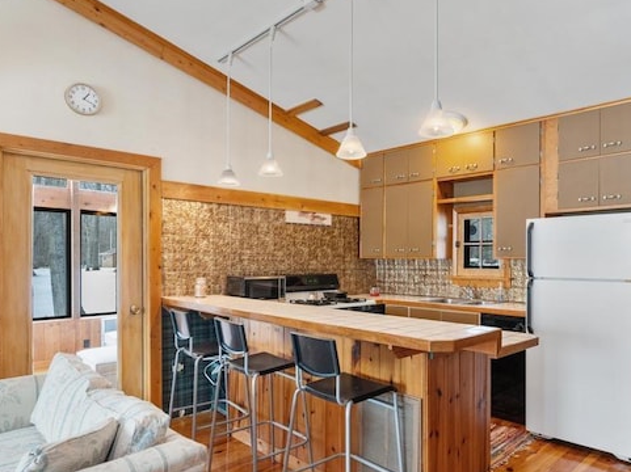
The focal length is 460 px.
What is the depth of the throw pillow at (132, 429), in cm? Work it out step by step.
Edges: (101, 389), (122, 457)
Actual size ~ 25.8 cm
Apparent size = sqrt((122 - 101)**2 + (457 - 389)**2) = 71 px
Depth = focal length * actual size / apparent size = 460 * 25.8 / 71 = 167.2 cm
